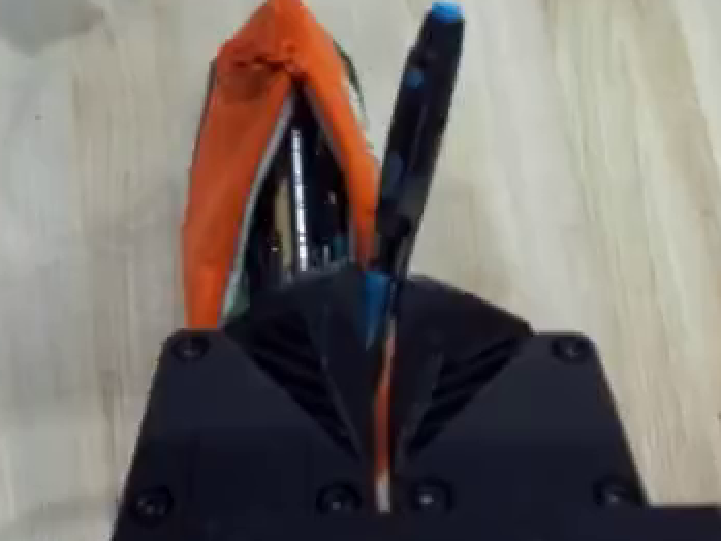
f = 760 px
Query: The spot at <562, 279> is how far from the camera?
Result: 42.3 cm
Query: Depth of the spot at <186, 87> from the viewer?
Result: 39.9 cm
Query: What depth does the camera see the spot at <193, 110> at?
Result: 39.8 cm
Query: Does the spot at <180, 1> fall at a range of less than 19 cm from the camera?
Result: no
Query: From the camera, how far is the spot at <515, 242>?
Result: 42.1 cm
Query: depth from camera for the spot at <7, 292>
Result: 36.7 cm
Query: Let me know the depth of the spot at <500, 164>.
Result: 42.7 cm
